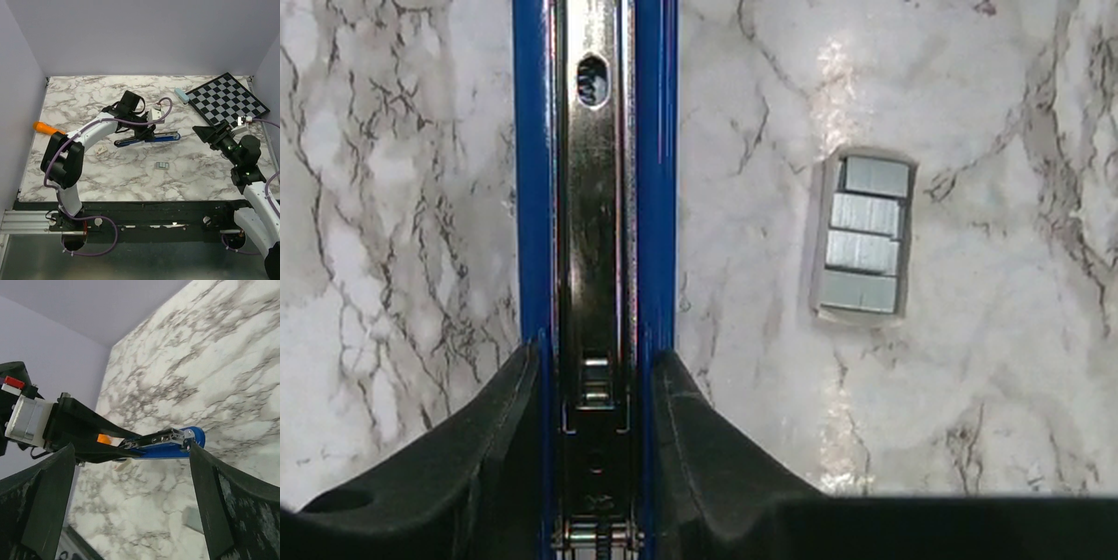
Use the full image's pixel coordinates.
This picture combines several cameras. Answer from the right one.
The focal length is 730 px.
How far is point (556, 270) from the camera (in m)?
0.139
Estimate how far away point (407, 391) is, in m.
0.253
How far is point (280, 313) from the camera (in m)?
0.253
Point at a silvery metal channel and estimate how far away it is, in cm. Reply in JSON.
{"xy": [593, 101], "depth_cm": 13.5}
